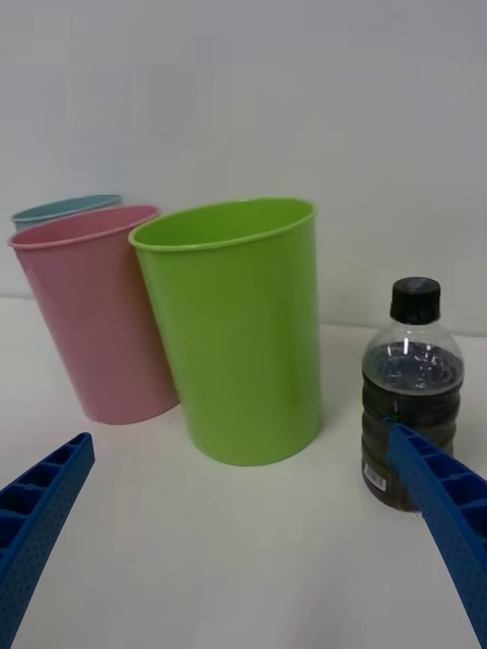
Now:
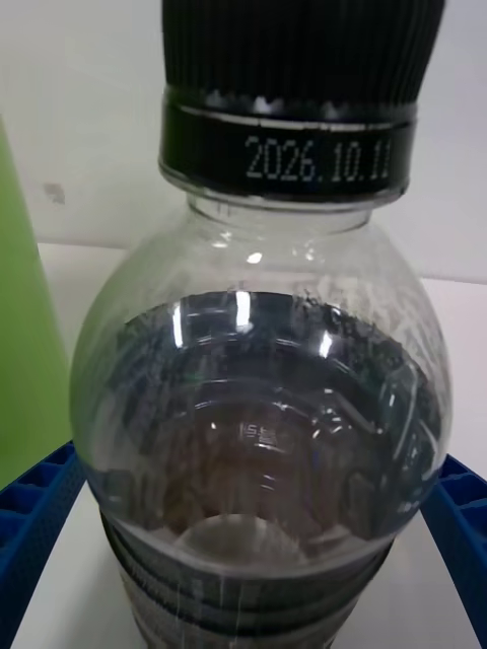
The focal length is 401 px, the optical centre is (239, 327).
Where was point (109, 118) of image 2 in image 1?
[328, 253]
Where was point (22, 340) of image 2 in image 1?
[317, 360]
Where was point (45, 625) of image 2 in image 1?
[322, 474]
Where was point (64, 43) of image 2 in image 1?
hidden
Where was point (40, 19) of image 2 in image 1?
hidden
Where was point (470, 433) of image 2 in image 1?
out of view
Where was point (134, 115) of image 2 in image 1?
[342, 251]
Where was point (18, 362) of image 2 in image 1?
[316, 369]
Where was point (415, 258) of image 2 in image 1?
out of view
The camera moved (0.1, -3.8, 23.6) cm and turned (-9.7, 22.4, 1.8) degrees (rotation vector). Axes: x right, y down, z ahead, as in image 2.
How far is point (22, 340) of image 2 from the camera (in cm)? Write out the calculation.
Same point in image 1: (317, 360)
Lens distortion: small
With the camera's turn undone = (317, 360) rotated by (9.7, -22.4, -1.8) degrees = (158, 291)
Parallax in x = 158 − 22 = 136 px
Pixels from centre = 158 − 239 = -81 px
Depth = (focal length × move right − pixels from centre × move ahead) / parallax = (401 × 0.1 − (-81) × 23.6) / 136 = (40.1 − (-1911.6)) / 136 = 1951.7 / 136 = 14.4 cm
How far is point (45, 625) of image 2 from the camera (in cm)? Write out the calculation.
Same point in image 1: (322, 474)
Lens distortion: too large to triangulate
Depth by eye ≈ 14.2 cm
